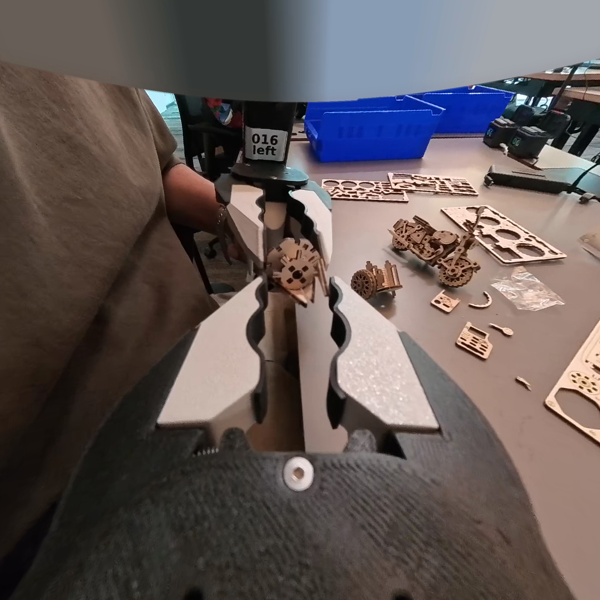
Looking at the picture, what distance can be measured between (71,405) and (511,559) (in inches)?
7.94

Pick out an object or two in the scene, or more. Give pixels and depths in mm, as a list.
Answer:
- small wheeled assembly (376, 282): 276 mm
- disc (292, 248): 138 mm
- plastic bag (526, 292): 297 mm
- wooden motorbike (435, 247): 324 mm

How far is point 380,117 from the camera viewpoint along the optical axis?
55.7cm

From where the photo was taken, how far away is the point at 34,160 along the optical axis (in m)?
0.13

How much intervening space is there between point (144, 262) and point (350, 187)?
415mm

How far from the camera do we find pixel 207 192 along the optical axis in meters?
0.35

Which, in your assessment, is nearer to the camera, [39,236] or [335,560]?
[335,560]

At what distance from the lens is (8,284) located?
11.1 cm

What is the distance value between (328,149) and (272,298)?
1.570 ft

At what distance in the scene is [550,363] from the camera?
9.26 inches

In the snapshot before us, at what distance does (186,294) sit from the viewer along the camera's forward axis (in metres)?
0.26

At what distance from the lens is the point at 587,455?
183 millimetres

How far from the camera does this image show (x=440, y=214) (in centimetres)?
43.8

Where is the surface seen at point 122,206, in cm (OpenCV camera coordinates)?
(-12.5, -6.6, 17.8)

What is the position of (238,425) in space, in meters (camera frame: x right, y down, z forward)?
(-0.017, 0.034, 0.069)

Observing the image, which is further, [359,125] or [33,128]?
[359,125]

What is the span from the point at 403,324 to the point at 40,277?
0.28 m

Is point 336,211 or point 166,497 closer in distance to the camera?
point 166,497
